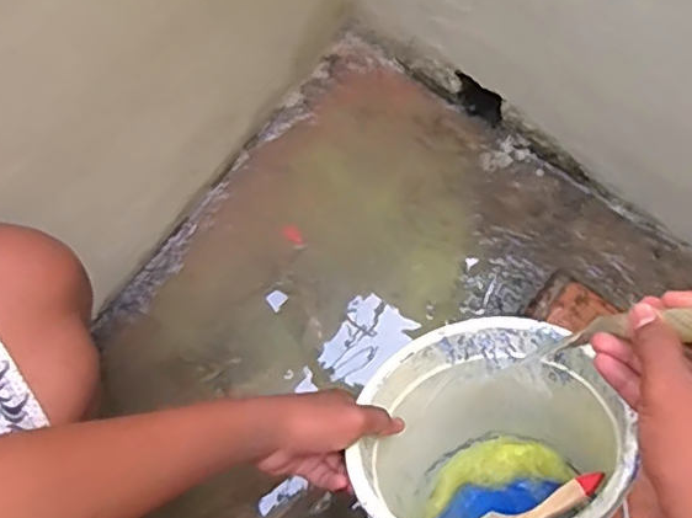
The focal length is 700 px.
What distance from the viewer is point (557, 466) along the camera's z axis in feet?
2.315

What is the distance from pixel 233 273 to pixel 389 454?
1.002 ft

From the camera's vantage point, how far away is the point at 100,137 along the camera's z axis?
630 mm

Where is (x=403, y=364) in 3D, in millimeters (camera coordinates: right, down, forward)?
(52, 96, 633)

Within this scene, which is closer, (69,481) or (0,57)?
(69,481)

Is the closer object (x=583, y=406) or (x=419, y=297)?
(x=583, y=406)

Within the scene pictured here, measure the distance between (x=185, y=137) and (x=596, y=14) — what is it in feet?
1.365

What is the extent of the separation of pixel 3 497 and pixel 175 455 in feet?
0.351

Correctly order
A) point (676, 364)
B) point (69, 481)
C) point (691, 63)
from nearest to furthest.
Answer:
point (676, 364) < point (69, 481) < point (691, 63)

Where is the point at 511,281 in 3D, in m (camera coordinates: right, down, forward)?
(0.194, 0.026, 0.810)

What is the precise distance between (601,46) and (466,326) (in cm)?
29.1

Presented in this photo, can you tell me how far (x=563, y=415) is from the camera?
711mm

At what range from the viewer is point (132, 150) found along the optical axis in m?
0.681

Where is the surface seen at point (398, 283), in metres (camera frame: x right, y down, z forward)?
(0.063, 0.029, 0.832)

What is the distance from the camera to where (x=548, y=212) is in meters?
0.847

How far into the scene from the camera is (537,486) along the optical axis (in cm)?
70.3

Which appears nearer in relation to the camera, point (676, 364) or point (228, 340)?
point (676, 364)

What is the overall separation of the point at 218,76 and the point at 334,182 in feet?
0.663

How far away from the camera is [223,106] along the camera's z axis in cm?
77.0

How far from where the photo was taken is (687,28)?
1.842ft

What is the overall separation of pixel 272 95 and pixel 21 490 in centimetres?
57.9

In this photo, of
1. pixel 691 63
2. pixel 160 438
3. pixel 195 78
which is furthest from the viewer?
pixel 195 78

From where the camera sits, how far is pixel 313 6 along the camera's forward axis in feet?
2.644
